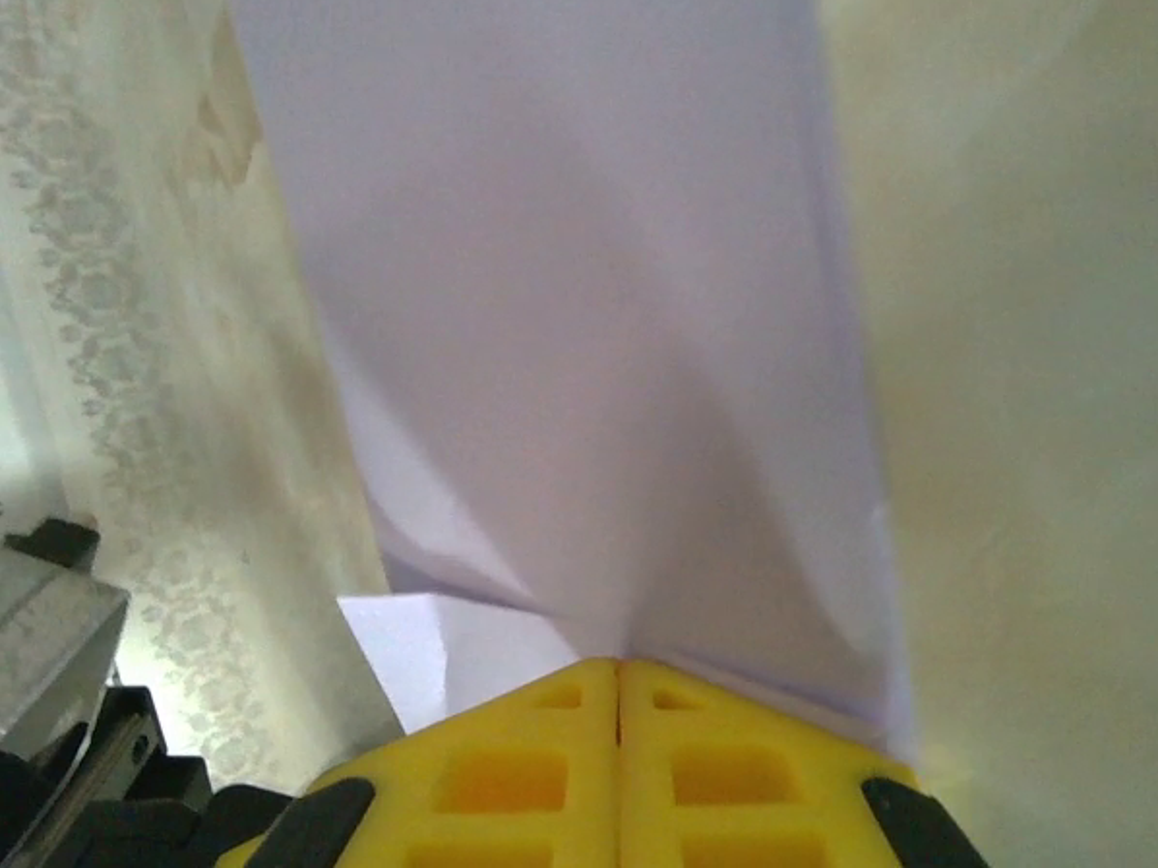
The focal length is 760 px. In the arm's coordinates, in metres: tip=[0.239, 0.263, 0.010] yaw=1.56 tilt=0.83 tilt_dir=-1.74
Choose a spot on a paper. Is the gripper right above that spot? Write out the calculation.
Paper: at (579, 309)
Where the gripper would land: (632, 692)
Gap right in the picture ≈ -0.008 m
Gap up in the picture ≈ 0.048 m
Picture right, in the arm's axes = (cos(yaw), sin(yaw)) = (cos(1.56), sin(1.56)) = (0.011, 1.000)
Picture up, in the arm's axes = (-sin(yaw), cos(yaw)) = (-1.000, 0.011)
Move = gap right * picture right + gap up * picture up = -0.008 * (0.011, 1.000) + 0.048 * (-1.000, 0.011) = (-0.048, -0.007) m
Target = tip + move = (0.239, 0.263) + (-0.048, -0.007) = (0.191, 0.256) m
Distance to move = sqrt((-0.048)^2 + (-0.007)^2) = 0.049 m
Lined up (within 0.02 m)? 0.049 >= 0.02, so no
